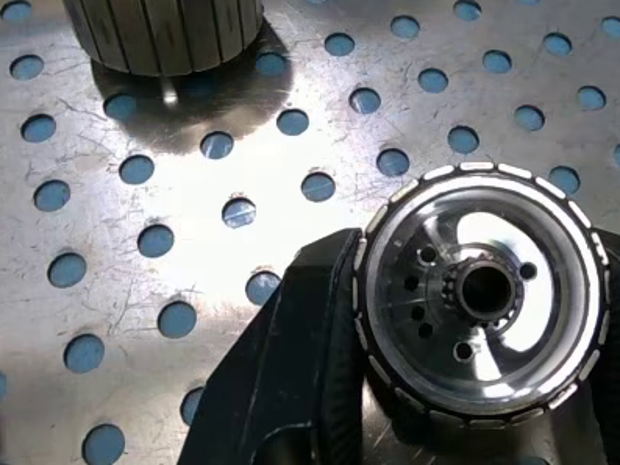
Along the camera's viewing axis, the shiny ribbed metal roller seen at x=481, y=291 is 3 inches out.
